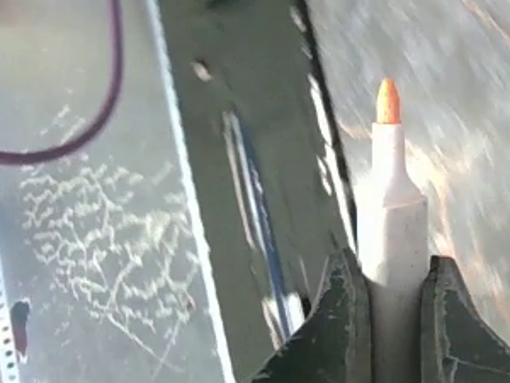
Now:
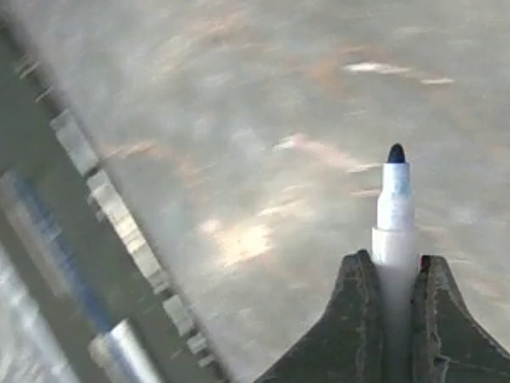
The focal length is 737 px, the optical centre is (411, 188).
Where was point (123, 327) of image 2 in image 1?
[294, 298]
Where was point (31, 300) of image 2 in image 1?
[204, 238]
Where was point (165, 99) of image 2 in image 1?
[443, 104]
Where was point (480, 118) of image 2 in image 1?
out of view
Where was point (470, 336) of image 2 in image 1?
on the gripper
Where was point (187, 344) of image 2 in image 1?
hidden
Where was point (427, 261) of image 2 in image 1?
on the gripper
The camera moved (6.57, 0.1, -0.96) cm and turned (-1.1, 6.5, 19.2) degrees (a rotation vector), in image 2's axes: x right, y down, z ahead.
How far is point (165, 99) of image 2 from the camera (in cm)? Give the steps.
Same point in image 1: (443, 104)
Lens distortion: small
With the camera's turn undone = (443, 104) rotated by (1.1, -6.5, -19.2) degrees = (329, 98)
Shift in x = 329 - 165 = 164 px
Pixels from centre = 329 - 411 = -82 px
Depth = (focal length · move right - pixels from centre · move ahead) / shift = (737 · 6.57 - (-82) · (-0.96)) / 164 = (4842.09 - 78.72) / 164 = 4763.37 / 164 = 29.0 cm
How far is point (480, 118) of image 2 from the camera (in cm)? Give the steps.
Same point in image 1: out of view, so can't triangulate
Depth by eye ≈ 21.2 cm
